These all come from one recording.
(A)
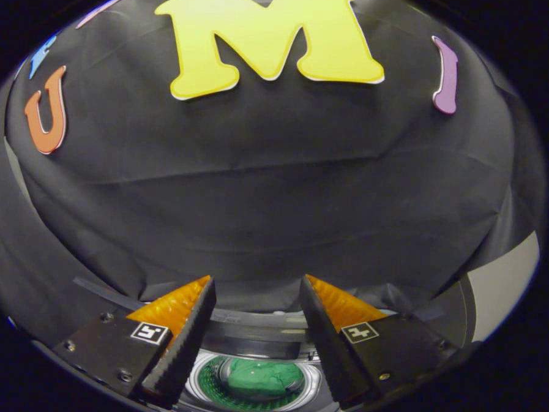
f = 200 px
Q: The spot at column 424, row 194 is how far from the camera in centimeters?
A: 43.1
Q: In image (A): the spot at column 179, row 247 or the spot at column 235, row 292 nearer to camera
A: spot at column 179, row 247
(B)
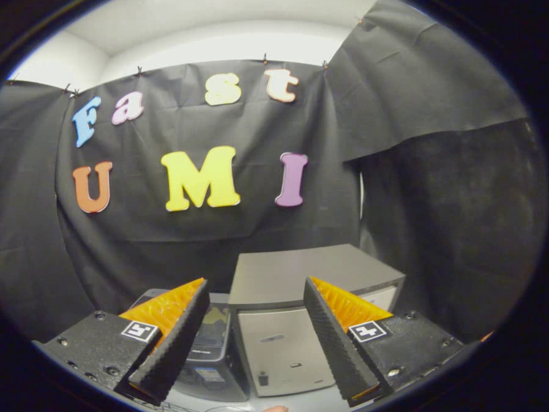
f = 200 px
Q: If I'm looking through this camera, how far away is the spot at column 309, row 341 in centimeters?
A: 31.4
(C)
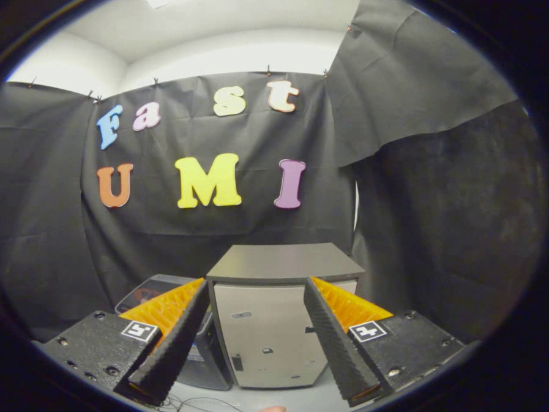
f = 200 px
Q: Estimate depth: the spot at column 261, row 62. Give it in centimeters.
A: 100.4
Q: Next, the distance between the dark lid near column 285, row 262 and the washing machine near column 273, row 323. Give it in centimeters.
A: 19.3
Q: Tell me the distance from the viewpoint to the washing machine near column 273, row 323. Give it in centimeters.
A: 40.9
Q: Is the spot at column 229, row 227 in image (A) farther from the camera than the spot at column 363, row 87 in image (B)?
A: no
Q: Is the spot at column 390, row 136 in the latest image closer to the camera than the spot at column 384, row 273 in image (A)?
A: yes
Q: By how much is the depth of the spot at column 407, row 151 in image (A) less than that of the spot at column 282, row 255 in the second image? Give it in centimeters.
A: 22.3
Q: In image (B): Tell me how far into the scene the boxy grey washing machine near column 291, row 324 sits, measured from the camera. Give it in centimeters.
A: 31.1
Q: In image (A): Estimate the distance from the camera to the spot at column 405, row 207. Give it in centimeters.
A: 46.6
